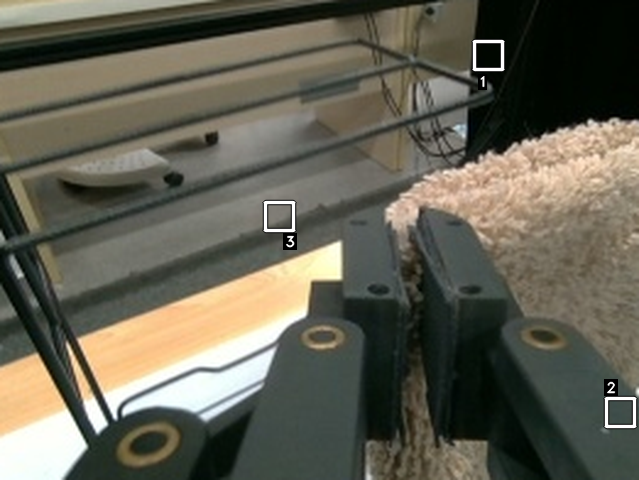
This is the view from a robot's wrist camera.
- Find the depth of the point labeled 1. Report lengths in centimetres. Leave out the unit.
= 146
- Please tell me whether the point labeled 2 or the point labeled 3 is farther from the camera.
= point labeled 3
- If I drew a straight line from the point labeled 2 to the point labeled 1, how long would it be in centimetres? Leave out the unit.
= 157
